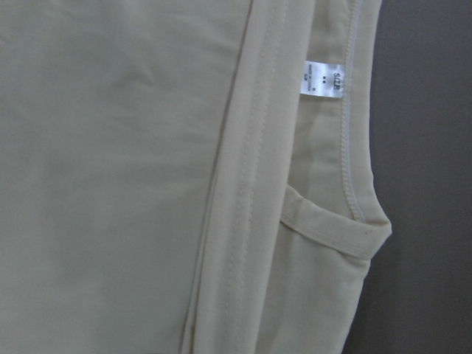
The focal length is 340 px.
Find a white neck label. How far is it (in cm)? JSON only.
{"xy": [323, 79], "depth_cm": 19.0}
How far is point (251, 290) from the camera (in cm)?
16.9
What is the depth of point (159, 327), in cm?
16.3
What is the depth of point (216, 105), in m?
0.18
